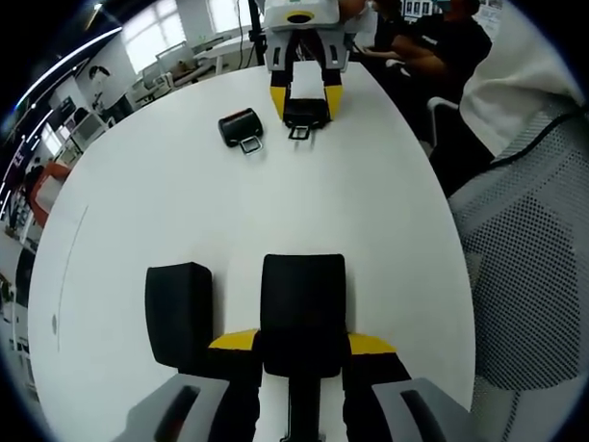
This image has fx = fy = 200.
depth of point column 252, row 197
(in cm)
roughly 17.4 centimetres

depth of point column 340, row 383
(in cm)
roughly 9.4 centimetres

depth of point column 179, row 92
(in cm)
roughly 40.9 centimetres

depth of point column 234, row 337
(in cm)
roughly 8.6 centimetres

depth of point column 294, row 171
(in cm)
roughly 18.5 centimetres

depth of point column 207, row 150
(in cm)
roughly 22.3 centimetres

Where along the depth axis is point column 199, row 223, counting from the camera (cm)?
roughly 16.7 centimetres

